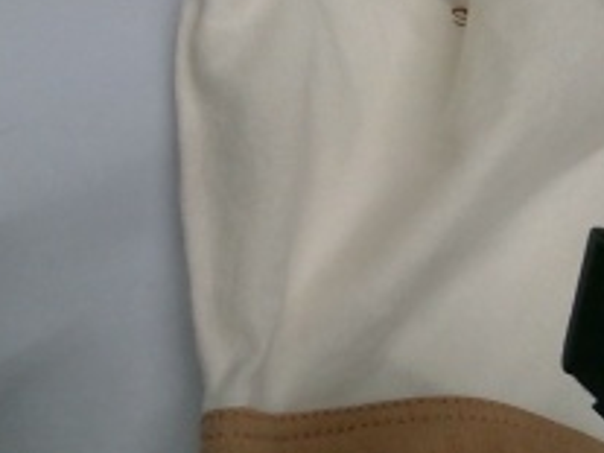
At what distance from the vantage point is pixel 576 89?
0.176 metres

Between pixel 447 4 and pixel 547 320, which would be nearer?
pixel 547 320

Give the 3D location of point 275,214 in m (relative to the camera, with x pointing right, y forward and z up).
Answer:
(-0.006, 0.132, 0.002)

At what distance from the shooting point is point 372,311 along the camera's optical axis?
13.0cm

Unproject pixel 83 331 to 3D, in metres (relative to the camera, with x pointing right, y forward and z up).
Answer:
(-0.039, 0.107, -0.019)

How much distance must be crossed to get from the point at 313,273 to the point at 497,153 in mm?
61

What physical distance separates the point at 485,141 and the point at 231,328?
0.270 ft

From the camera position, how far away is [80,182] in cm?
12.1

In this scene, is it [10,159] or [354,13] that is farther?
[354,13]

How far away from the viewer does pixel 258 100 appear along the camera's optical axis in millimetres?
144

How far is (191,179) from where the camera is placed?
0.424ft

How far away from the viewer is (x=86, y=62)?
134 mm

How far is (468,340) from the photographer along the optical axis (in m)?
0.134

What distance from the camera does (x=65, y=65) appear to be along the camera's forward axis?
0.132m

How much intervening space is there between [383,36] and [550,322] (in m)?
0.081

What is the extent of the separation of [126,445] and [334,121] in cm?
8.5

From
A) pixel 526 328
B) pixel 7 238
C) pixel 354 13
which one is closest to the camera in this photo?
pixel 7 238

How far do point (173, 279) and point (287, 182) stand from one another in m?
0.034

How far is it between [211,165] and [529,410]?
0.081 m

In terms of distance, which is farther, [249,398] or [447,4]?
[447,4]

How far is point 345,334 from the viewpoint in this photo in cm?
12.5

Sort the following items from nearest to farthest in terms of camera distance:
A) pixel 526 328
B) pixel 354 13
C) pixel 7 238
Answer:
pixel 7 238 < pixel 526 328 < pixel 354 13

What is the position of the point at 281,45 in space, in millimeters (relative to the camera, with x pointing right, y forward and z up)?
(-5, 153, 43)
